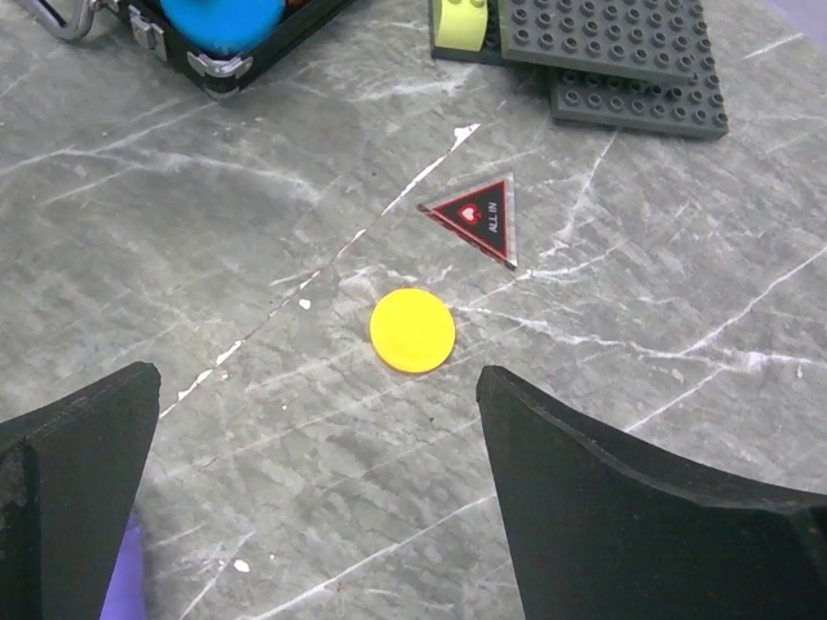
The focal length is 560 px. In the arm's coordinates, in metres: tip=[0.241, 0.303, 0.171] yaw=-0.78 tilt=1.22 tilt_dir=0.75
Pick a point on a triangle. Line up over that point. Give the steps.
Triangle: pixel (473, 213)
Spot straight below the gripper: (298, 443)
Gap right in the image: about 0.108 m
Gap up in the image: about 0.143 m
Image right, in the arm's axes = (cos(yaw), sin(yaw)) = (cos(-0.78), sin(-0.78)) = (0.711, -0.703)
Image up, in the arm's axes = (-sin(yaw), cos(yaw)) = (0.703, 0.711)
Move = gap right * image right + gap up * image up = 0.108 * (0.711, -0.703) + 0.143 * (0.703, 0.711) = (0.177, 0.026) m
Target = tip + move = (0.241, 0.303) + (0.177, 0.026) = (0.418, 0.329) m
Distance to move = sqrt(0.177^2 + 0.026^2) = 0.179 m
Lined up before moving (within 0.02 m)? 0.179 >= 0.02, so no
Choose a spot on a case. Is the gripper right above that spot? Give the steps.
Case: pixel (222, 76)
Spot straight below the gripper: (298, 443)
Gap right in the image: about -0.050 m
Gap up in the image: about 0.210 m
Image right, in the arm's axes = (cos(yaw), sin(yaw)) = (cos(-0.78), sin(-0.78)) = (0.711, -0.703)
Image up, in the arm's axes = (-sin(yaw), cos(yaw)) = (0.703, 0.711)
Move = gap right * image right + gap up * image up = -0.050 * (0.711, -0.703) + 0.210 * (0.703, 0.711) = (0.112, 0.184) m
Target = tip + move = (0.241, 0.303) + (0.112, 0.184) = (0.353, 0.487) m
Distance to move = sqrt(0.112^2 + 0.184^2) = 0.215 m
Lined up (within 0.02 m)? 0.215 >= 0.02, so no
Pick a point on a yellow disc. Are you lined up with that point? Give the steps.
Yellow disc: pixel (412, 328)
Spot straight below the gripper: (298, 443)
Gap right in the image: about 0.065 m
Gap up in the image: about 0.065 m
Image right, in the arm's axes = (cos(yaw), sin(yaw)) = (cos(-0.78), sin(-0.78)) = (0.711, -0.703)
Image up, in the arm's axes = (-sin(yaw), cos(yaw)) = (0.703, 0.711)
Move = gap right * image right + gap up * image up = 0.065 * (0.711, -0.703) + 0.065 * (0.703, 0.711) = (0.092, 0.001) m
Target = tip + move = (0.241, 0.303) + (0.092, 0.001) = (0.333, 0.304) m
Distance to move = sqrt(0.092^2 + 0.001^2) = 0.092 m
Lined up (within 0.02 m)? 0.092 >= 0.02, so no
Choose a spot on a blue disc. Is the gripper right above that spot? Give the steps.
Blue disc: pixel (225, 26)
Spot straight below the gripper: (298, 443)
Gap right in the image: about -0.050 m
Gap up in the image: about 0.235 m
Image right, in the arm's axes = (cos(yaw), sin(yaw)) = (cos(-0.78), sin(-0.78)) = (0.711, -0.703)
Image up, in the arm's axes = (-sin(yaw), cos(yaw)) = (0.703, 0.711)
Move = gap right * image right + gap up * image up = -0.050 * (0.711, -0.703) + 0.235 * (0.703, 0.711) = (0.130, 0.202) m
Target = tip + move = (0.241, 0.303) + (0.130, 0.202) = (0.371, 0.505) m
Distance to move = sqrt(0.130^2 + 0.202^2) = 0.240 m
Lined up (within 0.02 m)? 0.240 >= 0.02, so no
